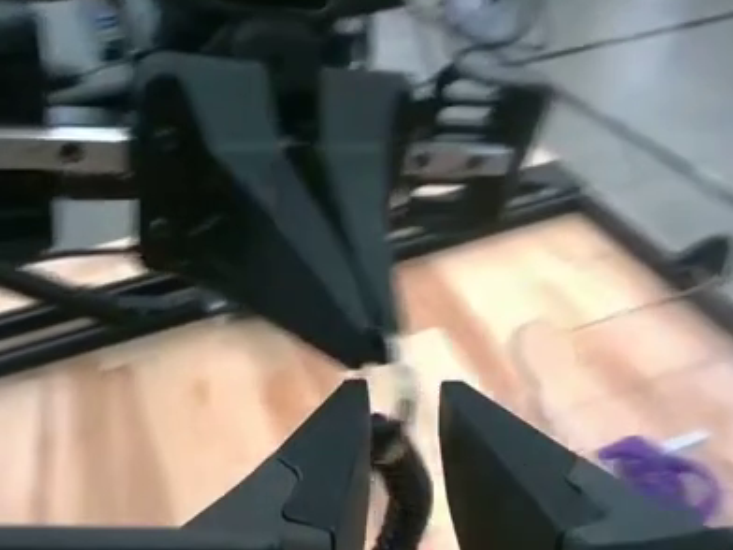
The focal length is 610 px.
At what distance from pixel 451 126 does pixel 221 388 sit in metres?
0.388

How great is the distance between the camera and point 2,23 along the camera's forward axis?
13.0 cm

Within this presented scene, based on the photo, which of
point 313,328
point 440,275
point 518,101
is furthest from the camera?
point 440,275

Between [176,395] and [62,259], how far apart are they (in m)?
0.262

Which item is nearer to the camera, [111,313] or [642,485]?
[642,485]

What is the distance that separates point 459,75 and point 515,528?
0.514ft

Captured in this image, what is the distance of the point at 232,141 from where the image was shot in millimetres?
133

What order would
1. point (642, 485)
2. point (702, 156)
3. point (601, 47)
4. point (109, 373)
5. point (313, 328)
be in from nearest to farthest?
point (313, 328), point (642, 485), point (109, 373), point (702, 156), point (601, 47)

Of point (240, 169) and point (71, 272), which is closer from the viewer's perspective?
point (240, 169)

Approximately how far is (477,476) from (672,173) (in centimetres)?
259.3

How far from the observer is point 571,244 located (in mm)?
654

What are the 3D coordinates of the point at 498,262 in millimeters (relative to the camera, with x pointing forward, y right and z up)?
(635, 136, 12)

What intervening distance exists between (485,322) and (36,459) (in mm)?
401

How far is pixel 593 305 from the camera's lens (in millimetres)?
579

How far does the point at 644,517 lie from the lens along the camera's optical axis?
6.1cm

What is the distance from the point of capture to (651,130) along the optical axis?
264.2cm

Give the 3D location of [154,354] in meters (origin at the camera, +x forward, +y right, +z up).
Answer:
(0.558, -0.198, -0.074)

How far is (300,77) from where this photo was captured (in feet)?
0.509

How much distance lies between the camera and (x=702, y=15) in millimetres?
3632

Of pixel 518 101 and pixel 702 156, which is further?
pixel 702 156

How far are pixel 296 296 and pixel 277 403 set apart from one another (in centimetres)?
40.0

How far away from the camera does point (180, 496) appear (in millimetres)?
441

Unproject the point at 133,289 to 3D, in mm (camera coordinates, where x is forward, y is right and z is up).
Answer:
(602, -234, -14)
